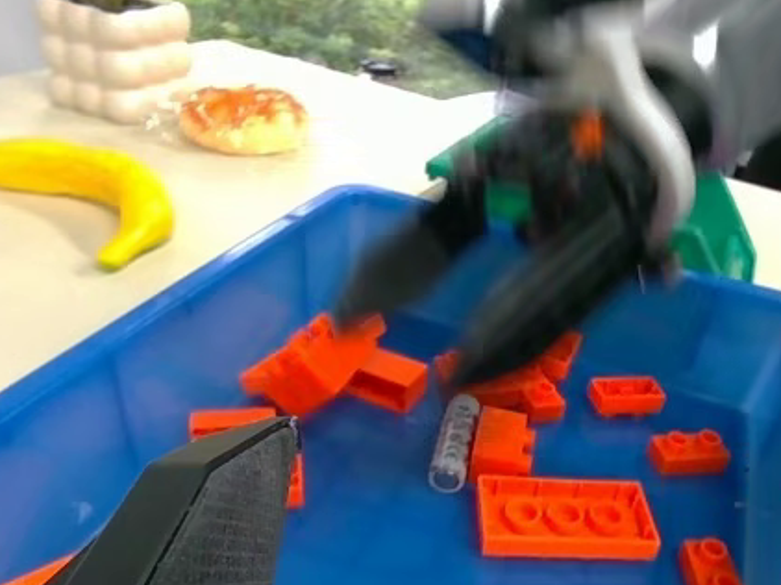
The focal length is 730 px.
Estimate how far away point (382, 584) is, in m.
0.233
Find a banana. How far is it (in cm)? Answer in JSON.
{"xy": [110, 178], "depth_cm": 42.8}
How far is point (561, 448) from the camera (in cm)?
29.5
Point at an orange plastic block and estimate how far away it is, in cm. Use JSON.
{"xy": [530, 517], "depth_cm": 25.0}
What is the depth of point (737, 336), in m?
0.320
